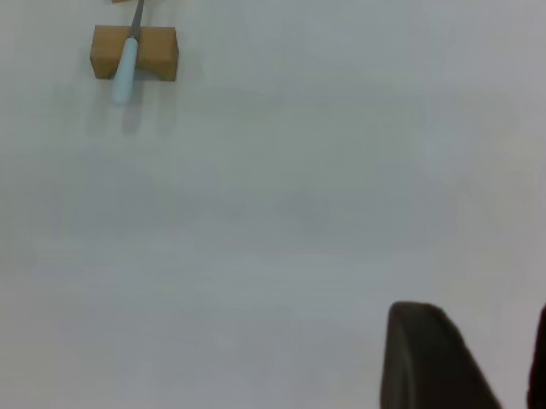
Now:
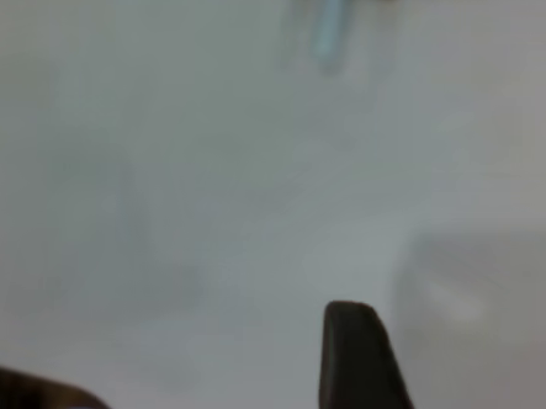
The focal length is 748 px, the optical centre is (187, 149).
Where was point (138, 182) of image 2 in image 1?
out of view
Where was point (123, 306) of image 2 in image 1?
out of view
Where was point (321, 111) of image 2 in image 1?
[124, 158]
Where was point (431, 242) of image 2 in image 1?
[212, 241]
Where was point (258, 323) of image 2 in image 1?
[79, 322]
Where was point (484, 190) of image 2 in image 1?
[246, 201]
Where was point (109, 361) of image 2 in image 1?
out of view
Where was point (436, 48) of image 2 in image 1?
[205, 111]
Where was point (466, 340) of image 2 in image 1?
[243, 310]
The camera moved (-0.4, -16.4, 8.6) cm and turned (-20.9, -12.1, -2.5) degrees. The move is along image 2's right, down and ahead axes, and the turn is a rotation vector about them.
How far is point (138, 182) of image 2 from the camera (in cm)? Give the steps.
Same point in image 1: out of view, so can't triangulate
Depth by eye: about 43.6 cm
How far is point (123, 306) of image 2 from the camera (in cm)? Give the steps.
Same point in image 1: out of view, so can't triangulate
Depth by eye: about 42.6 cm
